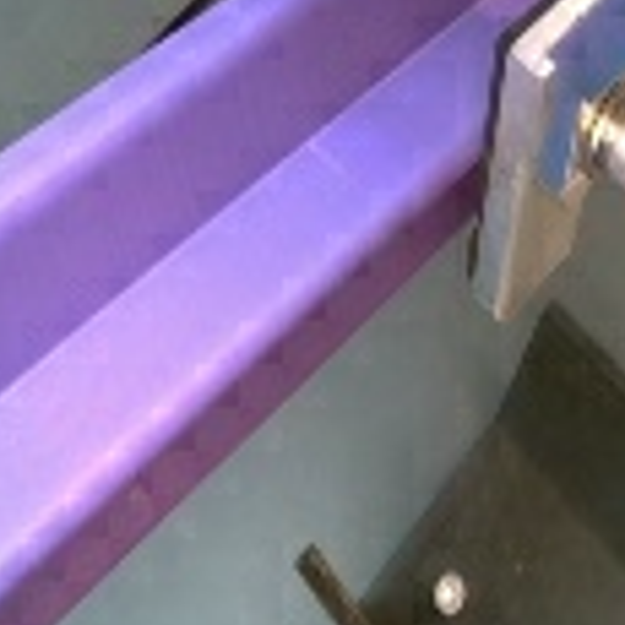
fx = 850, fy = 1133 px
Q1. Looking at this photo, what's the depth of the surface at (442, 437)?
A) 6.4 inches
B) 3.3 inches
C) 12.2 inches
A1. C)

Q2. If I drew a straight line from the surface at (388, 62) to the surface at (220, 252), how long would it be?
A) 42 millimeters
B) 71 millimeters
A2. A)

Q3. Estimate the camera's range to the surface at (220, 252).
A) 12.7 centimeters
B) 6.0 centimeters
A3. A)

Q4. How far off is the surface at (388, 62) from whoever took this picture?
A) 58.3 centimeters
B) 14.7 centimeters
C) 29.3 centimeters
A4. B)

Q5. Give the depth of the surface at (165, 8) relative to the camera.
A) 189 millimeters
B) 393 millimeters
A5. B)

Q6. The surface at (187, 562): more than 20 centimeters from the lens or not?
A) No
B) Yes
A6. B)

